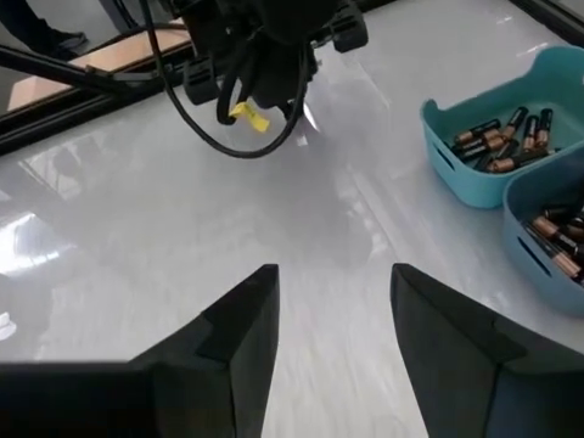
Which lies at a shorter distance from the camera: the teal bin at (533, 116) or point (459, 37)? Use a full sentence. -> Between the teal bin at (533, 116) and point (459, 37), the lens is nearest to the teal bin at (533, 116).
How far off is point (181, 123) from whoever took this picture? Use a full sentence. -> Measured from the camera, point (181, 123) is 50.0 cm away.
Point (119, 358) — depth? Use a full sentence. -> Measured from the camera, point (119, 358) is 34.1 cm away.
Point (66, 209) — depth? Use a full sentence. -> From where the picture was taken, point (66, 209) is about 46.4 cm away.
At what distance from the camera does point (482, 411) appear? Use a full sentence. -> Measured from the camera, point (482, 411) is 6.4 cm away.
